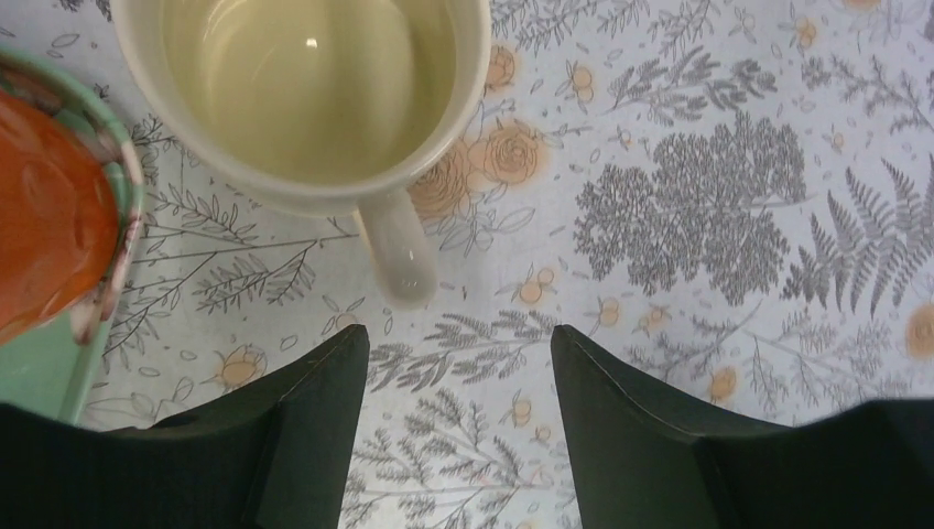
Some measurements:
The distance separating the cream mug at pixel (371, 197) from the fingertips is 5.0 centimeters.
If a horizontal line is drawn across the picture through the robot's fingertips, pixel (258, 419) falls below it.
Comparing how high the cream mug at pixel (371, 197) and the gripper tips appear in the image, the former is higher.
